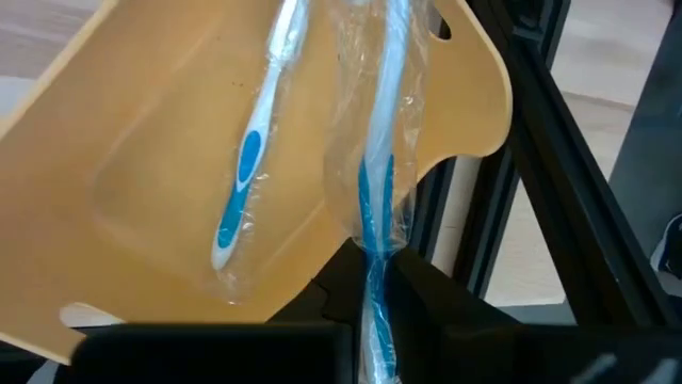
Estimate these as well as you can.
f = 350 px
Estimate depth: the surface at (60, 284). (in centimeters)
15.1

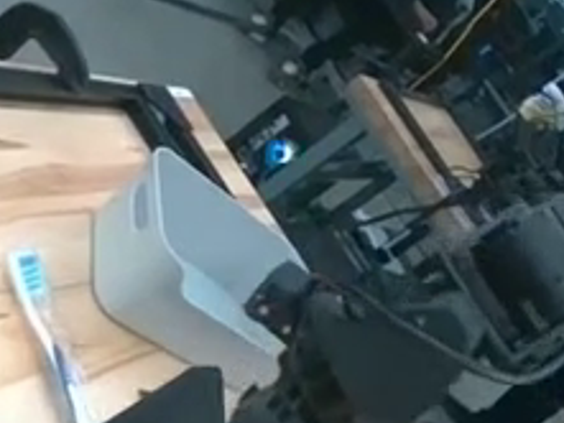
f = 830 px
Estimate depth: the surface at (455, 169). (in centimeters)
233.9

